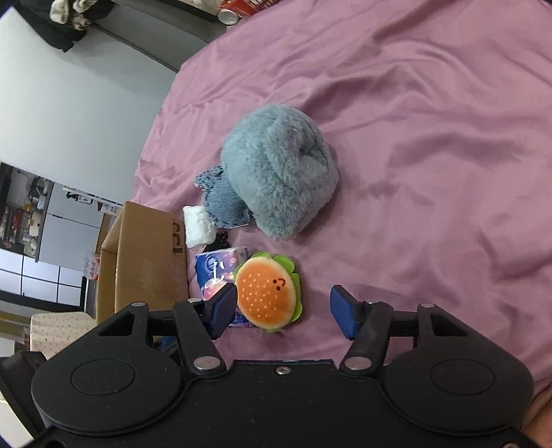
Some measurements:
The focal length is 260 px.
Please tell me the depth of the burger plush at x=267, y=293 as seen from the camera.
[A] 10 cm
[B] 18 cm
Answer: B
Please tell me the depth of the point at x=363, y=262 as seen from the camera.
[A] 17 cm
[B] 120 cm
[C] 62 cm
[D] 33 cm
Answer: A
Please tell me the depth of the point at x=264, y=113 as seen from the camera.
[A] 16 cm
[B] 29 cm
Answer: A
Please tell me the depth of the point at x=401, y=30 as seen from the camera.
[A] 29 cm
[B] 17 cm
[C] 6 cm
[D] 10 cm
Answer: B
